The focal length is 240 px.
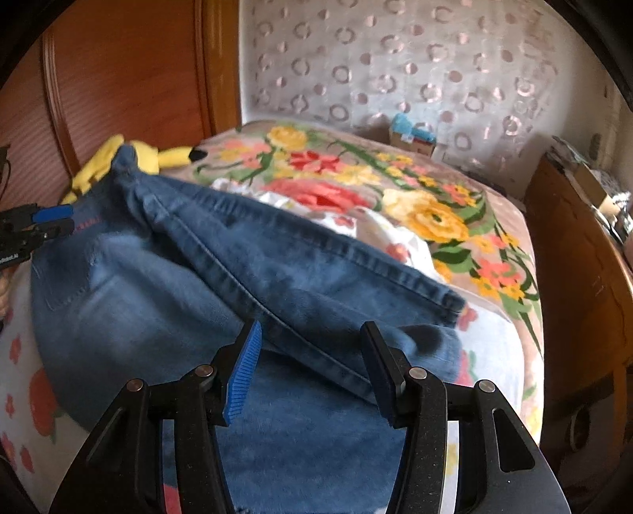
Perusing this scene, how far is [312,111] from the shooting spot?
1.65 m

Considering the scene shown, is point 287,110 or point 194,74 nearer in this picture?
point 194,74

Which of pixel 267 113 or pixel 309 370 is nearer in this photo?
pixel 309 370

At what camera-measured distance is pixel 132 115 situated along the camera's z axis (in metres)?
0.61

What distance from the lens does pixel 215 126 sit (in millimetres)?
1053

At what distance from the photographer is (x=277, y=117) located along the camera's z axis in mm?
1790

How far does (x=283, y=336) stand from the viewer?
0.436 ft

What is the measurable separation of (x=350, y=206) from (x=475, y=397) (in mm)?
695

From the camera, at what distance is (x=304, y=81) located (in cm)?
147.3

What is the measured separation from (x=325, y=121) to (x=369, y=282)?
1.85 meters

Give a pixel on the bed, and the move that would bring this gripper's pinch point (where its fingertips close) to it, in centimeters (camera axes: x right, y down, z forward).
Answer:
[495,253], offset (60.1, -6.5, 49.6)

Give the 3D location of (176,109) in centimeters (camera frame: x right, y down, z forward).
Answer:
(-58.3, -66.7, 78.9)

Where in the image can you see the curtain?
(435,67)

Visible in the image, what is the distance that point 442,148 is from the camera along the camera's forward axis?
4.671 feet

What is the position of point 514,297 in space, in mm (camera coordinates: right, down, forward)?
(587, 101, 509)

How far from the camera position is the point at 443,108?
1229 millimetres

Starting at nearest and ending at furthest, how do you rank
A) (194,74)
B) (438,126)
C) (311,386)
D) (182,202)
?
1. (311,386)
2. (182,202)
3. (194,74)
4. (438,126)

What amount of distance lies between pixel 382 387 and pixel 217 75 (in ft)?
6.94

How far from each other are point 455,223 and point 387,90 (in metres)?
1.22
